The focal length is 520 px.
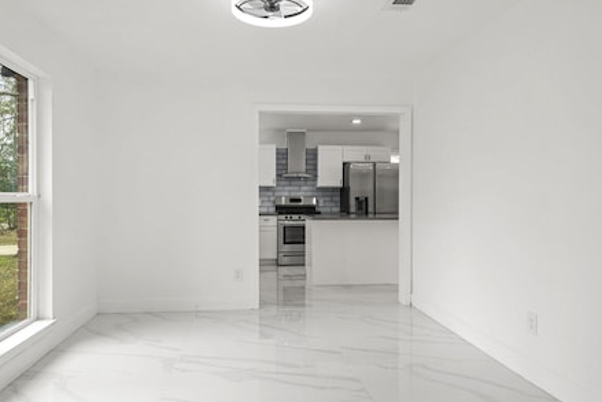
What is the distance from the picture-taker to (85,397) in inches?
112

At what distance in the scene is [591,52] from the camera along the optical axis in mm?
2628

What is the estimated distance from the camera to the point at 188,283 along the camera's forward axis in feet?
16.7

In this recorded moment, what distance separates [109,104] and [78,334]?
7.03 feet

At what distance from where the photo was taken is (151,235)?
5014 millimetres

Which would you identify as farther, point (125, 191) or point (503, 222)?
point (125, 191)

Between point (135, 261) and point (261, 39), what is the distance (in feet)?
8.02

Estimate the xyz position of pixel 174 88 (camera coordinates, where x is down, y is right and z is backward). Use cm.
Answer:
(-109, -123, -505)

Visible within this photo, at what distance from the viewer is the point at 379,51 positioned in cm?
438

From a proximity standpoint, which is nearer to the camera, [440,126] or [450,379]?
[450,379]

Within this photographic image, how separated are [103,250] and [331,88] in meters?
2.73

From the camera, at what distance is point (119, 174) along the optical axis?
498 centimetres

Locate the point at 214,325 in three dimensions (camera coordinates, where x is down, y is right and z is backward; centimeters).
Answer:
(108, -75, -449)

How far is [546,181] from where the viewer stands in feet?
9.91

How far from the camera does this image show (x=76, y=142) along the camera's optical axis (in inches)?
168

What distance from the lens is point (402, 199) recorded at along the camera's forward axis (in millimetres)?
5404

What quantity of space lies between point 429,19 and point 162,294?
3412 mm

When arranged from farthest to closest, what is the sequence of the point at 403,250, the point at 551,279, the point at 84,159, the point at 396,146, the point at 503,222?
the point at 396,146, the point at 403,250, the point at 84,159, the point at 503,222, the point at 551,279

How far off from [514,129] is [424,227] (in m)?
1.83

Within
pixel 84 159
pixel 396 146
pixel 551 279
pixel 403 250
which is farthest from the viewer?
pixel 396 146

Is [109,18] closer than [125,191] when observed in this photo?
Yes

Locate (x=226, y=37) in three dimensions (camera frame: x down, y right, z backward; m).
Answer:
(-1.24, -0.56, -3.96)

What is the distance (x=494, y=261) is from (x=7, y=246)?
3260 mm
